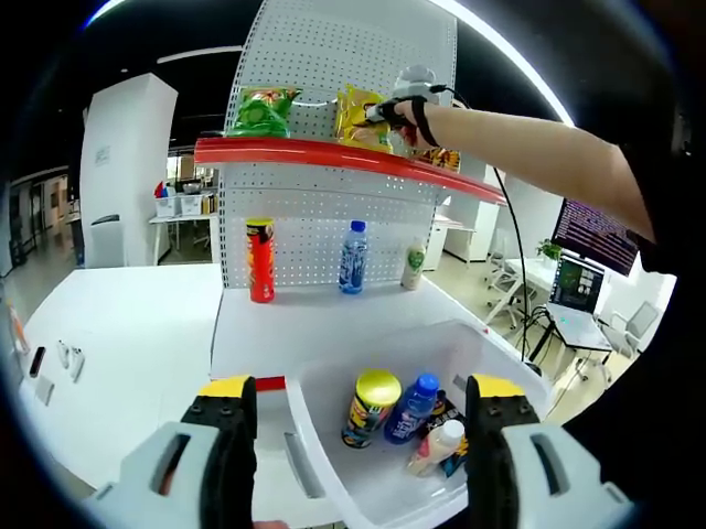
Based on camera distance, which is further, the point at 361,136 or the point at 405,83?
the point at 361,136

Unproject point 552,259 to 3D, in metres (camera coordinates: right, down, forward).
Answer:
(2.286, -0.099, 2.073)

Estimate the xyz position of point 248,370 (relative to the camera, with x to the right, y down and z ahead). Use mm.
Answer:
(-199, 184, 353)

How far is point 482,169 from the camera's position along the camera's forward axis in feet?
12.203

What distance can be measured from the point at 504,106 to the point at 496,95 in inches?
11.32

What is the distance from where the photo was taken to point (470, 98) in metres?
2.660

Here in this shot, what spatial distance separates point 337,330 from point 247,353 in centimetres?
20.8

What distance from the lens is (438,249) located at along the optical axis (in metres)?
3.551

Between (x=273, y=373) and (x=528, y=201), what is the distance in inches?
212.89

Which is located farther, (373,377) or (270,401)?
(270,401)

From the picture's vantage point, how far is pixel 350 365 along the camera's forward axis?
1.231ft

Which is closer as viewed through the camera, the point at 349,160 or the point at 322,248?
the point at 349,160

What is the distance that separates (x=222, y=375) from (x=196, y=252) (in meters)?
3.495

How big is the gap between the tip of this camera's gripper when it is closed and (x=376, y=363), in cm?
30.8

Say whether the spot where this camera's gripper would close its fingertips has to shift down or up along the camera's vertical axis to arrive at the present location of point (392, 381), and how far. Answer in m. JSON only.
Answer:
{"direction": "down", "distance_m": 0.132}

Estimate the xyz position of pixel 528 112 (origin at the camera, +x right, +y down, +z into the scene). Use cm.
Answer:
(268.2, -246.3, 231.9)

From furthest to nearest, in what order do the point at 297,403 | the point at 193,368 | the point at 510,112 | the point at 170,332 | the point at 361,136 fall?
the point at 510,112 → the point at 170,332 → the point at 193,368 → the point at 361,136 → the point at 297,403

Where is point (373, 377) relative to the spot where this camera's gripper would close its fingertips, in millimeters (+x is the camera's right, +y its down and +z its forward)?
(24, 124, 217)

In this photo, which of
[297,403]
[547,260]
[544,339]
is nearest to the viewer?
[297,403]

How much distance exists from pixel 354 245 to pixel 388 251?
19.2 cm

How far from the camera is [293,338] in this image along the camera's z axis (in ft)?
1.510

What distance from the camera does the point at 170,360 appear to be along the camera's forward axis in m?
0.459

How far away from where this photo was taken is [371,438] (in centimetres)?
36.3

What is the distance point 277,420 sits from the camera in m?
0.410

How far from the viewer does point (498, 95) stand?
230.7cm

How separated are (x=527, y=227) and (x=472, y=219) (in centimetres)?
142.3

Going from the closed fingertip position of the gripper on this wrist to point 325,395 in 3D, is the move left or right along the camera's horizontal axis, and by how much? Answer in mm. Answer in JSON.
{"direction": "left", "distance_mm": 57}
